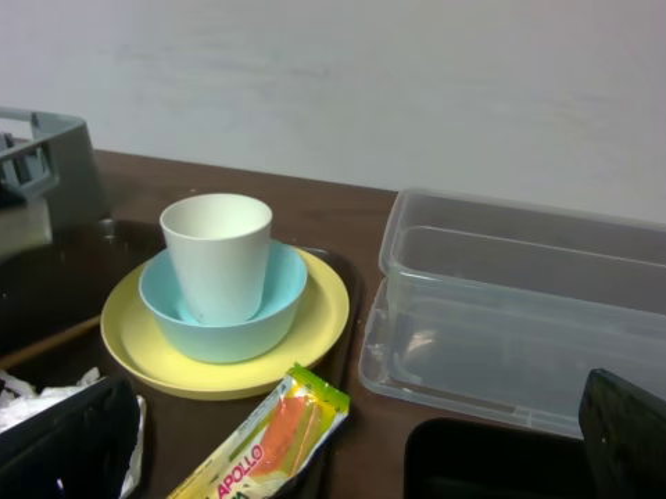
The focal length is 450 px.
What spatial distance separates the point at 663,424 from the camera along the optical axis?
66 millimetres

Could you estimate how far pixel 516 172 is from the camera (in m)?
0.557

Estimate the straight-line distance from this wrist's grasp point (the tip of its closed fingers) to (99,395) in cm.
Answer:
4.9

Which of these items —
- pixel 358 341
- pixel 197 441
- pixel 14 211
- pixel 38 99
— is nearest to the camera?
pixel 14 211

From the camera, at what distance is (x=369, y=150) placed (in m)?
0.584

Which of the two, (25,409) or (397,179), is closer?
(25,409)

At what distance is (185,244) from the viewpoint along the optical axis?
0.976 ft

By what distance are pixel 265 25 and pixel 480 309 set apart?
449mm

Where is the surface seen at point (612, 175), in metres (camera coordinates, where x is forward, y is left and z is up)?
(0.533, -0.341, 0.091)

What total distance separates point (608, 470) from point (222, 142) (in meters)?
0.610

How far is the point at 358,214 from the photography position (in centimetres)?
54.1

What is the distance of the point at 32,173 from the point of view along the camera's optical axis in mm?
414

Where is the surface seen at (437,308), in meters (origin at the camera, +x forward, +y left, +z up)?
(0.265, -0.062, -0.035)

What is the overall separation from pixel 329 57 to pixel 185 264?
1.152 ft

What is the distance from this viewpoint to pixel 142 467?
25.2 centimetres

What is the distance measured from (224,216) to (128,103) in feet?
1.257

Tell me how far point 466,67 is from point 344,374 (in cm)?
38.8

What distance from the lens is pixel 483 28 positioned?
19.37 inches

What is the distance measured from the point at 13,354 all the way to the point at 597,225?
1.435ft

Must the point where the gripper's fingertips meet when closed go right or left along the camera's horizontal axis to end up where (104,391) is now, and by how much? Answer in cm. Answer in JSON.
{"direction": "left", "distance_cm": 4.8}

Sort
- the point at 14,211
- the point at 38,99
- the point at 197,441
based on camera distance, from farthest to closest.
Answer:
the point at 38,99 > the point at 197,441 > the point at 14,211

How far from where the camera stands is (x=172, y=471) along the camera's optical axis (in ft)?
0.823

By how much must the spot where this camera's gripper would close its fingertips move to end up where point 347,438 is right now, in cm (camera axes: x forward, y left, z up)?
(18.1, -0.6, -8.2)

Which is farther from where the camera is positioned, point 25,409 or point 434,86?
point 434,86

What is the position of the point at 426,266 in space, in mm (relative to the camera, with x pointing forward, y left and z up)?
(375, -79, -14)

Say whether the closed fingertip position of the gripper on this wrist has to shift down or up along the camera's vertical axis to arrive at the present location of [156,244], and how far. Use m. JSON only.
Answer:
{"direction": "up", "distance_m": 0.039}

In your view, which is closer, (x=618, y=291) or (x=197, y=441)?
(x=197, y=441)
